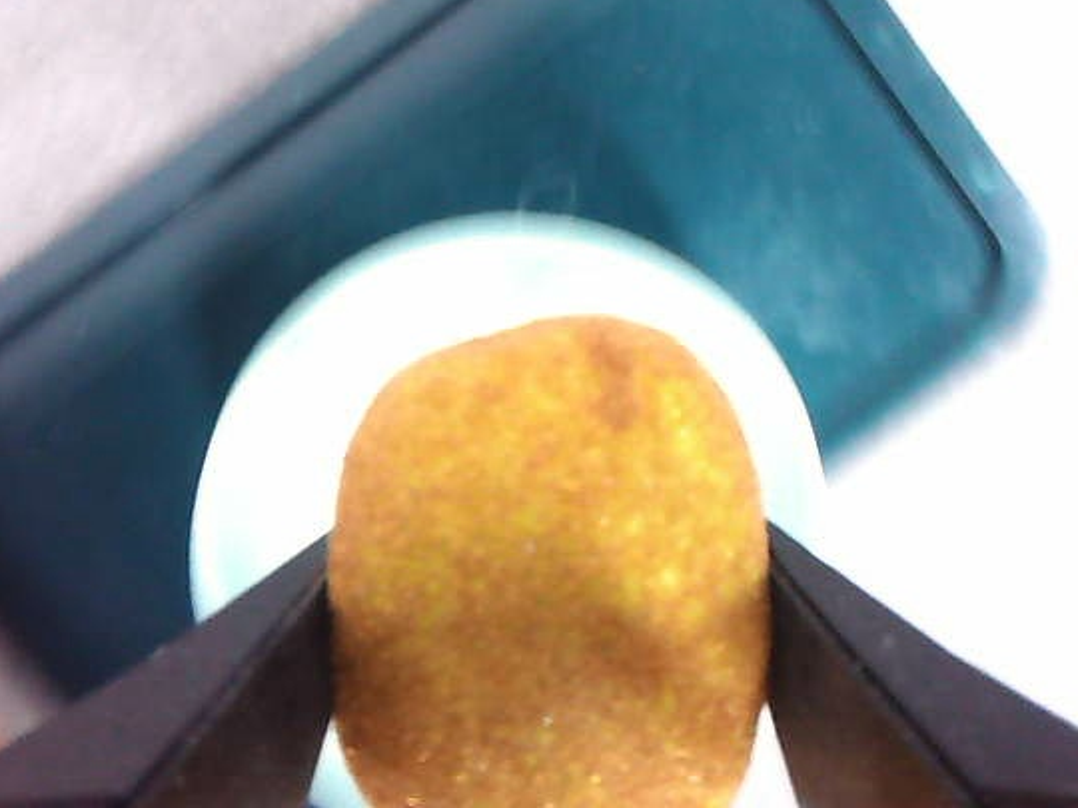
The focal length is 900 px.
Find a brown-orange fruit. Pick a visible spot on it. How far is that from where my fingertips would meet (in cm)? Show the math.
Where the fingertips would meet: at (559, 547), depth ≈ 12.3 cm
Brown-orange fruit: at (547, 559), depth ≈ 9.9 cm
Forward = object depth - fingertip depth = 9.9 - 12.3 = -2.4 cm
Right of the fingertips ≈ -0.1 cm
Down from the fingertips ≈ -0.4 cm
Total distance = sqrt(forward^2 + right^2 + down^2) = sqrt((-2.4)^2 + (-0.1)^2 + (-0.4)^2) = 2.4 cm
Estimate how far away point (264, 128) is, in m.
0.229
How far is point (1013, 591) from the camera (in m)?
0.249
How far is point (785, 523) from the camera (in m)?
0.239
